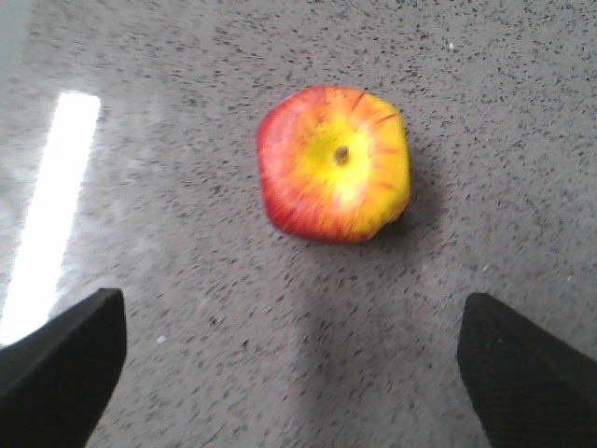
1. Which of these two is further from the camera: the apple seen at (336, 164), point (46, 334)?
apple seen at (336, 164)
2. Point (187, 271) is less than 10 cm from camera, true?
No
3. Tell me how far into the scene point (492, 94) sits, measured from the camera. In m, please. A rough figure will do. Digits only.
0.26
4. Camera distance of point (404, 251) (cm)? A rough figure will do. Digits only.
24
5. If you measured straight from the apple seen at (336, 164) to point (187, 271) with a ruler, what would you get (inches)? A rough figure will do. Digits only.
4
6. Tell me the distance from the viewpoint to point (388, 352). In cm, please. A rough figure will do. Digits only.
23
